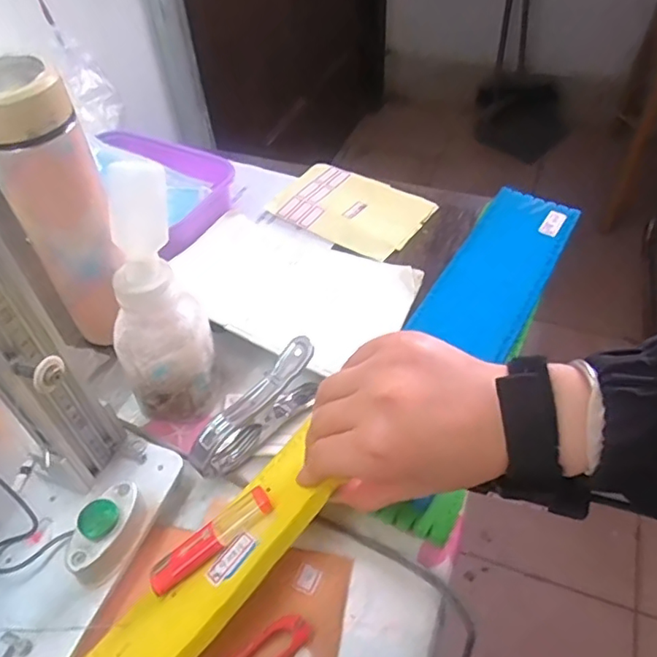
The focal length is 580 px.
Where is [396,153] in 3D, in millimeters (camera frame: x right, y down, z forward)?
(233, -602, 1998)

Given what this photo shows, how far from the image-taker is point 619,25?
5.143 feet

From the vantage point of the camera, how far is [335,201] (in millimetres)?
613

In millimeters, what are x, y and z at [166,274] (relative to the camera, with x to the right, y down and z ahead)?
(-107, -36, 384)

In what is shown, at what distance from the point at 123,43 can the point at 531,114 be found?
1.235 meters

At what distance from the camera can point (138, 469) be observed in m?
0.406

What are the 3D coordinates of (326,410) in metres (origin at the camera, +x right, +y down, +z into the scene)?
(-0.001, 0.046, 0.325)

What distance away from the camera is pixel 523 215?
1.809ft

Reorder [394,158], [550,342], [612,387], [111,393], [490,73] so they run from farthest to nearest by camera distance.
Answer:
1. [394,158]
2. [490,73]
3. [550,342]
4. [111,393]
5. [612,387]

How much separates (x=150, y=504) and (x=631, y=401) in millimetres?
303

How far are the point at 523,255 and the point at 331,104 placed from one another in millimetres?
1356

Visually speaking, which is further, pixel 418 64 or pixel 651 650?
pixel 418 64

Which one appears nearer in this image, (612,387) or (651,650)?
(612,387)

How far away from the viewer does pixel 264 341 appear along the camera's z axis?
1.531 feet

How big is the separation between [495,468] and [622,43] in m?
1.748

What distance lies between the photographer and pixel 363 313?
0.503 meters

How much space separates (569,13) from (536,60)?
0.238m

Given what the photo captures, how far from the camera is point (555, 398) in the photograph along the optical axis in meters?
0.299

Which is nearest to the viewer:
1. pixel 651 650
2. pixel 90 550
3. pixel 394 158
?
pixel 90 550

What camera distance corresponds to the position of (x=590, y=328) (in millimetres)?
1404

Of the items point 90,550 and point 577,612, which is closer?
point 90,550

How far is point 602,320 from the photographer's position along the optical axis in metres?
1.402

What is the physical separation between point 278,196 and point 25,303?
0.355 m
